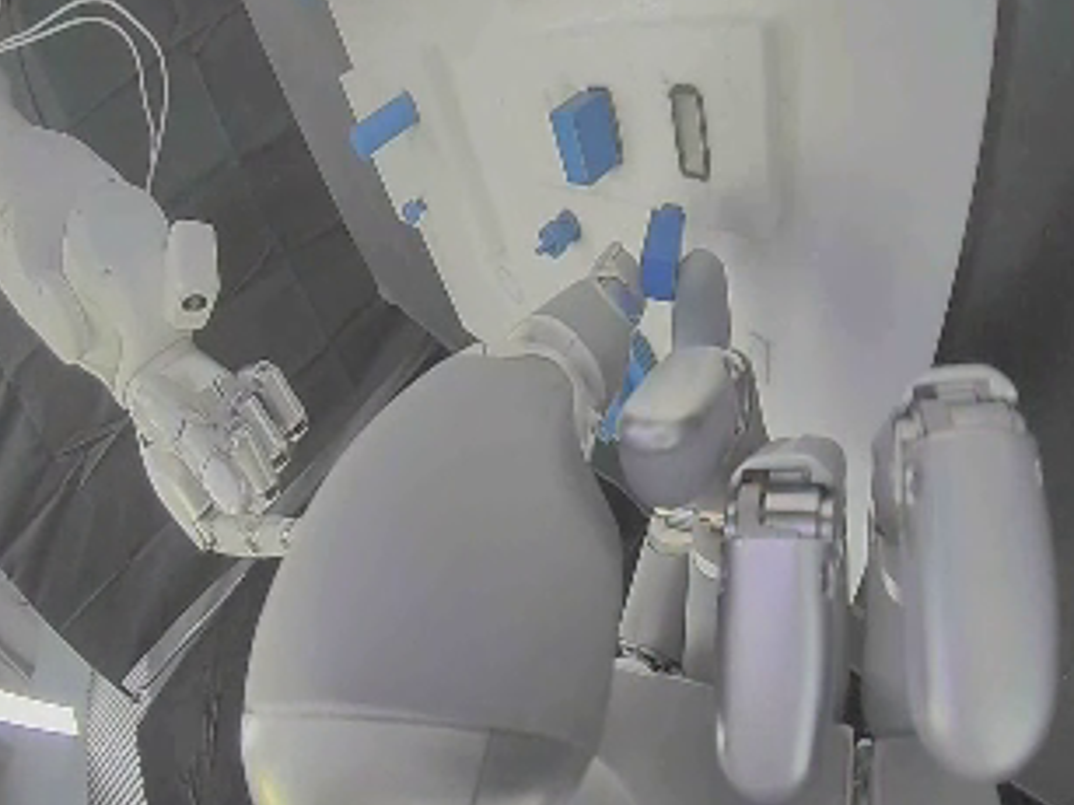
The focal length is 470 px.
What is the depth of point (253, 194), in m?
0.877
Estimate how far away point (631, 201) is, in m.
0.164
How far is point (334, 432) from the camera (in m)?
1.291
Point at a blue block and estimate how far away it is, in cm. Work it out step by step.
Pixel: (585, 127)
Endpoints: (556, 145), (617, 129)
Size in pixels = √((617 − 556)² + (145 − 129)²) = 63 px
True size ≈ 2.0 cm
Distance = focal length × true size / size in pixels = 470 × 2.0 / 63 = 14.9 cm
